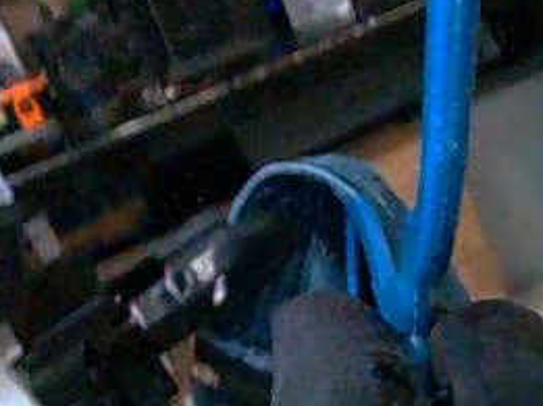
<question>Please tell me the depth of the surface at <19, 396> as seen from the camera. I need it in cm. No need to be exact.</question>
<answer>28 cm</answer>
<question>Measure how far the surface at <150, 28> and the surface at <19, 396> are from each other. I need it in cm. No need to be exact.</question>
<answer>99 cm</answer>
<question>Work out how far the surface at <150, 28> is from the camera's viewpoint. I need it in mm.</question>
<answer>1216 mm</answer>
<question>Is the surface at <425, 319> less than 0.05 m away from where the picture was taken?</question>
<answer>no</answer>
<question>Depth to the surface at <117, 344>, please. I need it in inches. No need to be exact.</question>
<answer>11 in</answer>
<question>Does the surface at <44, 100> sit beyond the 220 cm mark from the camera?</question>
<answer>no</answer>
